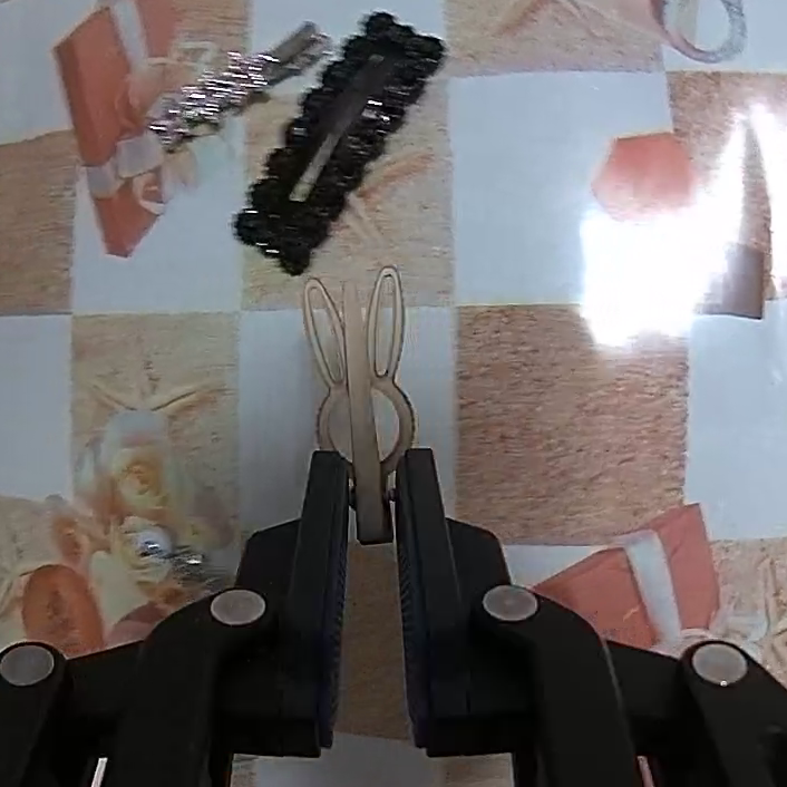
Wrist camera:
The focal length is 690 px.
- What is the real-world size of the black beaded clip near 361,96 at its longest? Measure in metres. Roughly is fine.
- 0.08 metres, roughly.
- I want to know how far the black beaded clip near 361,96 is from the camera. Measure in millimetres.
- The depth is 191 millimetres.
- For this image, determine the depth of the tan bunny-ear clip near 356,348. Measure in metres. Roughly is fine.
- Around 0.13 metres.
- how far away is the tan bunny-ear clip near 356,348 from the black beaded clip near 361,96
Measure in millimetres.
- 89 millimetres
